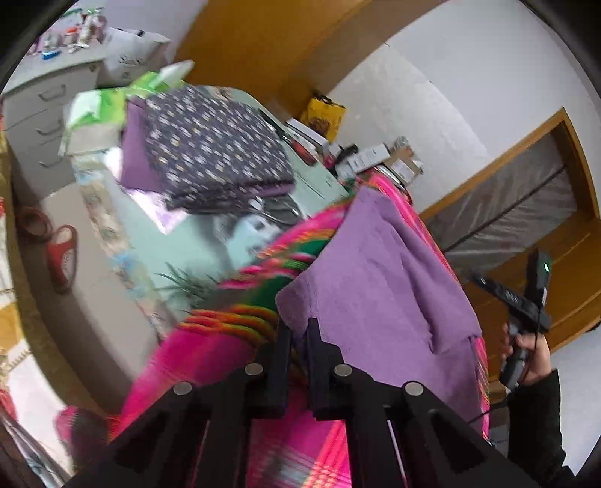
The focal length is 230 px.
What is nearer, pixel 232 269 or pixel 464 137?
pixel 232 269

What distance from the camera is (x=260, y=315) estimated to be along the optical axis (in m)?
0.156

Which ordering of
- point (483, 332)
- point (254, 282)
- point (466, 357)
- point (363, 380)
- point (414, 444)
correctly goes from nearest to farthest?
point (414, 444)
point (363, 380)
point (254, 282)
point (466, 357)
point (483, 332)

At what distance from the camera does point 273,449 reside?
0.340 ft

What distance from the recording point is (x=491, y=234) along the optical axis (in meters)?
1.304

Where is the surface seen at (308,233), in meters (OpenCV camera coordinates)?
(0.012, -0.036, 0.280)

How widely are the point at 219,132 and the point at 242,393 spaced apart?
1.126ft

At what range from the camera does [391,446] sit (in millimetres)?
39

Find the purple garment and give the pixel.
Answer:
(376,281)

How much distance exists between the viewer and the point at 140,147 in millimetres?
217

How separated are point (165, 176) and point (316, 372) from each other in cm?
26.4

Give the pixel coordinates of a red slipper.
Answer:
(62, 259)

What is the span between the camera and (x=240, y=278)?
0.244m

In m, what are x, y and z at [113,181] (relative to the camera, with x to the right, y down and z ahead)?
(-0.249, -0.110, 0.222)

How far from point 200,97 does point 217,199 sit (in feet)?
0.619

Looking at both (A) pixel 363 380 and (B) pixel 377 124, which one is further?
(B) pixel 377 124

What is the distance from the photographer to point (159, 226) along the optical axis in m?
0.249

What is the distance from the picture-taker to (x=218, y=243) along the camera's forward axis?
0.982 feet

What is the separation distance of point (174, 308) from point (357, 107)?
4.699 feet
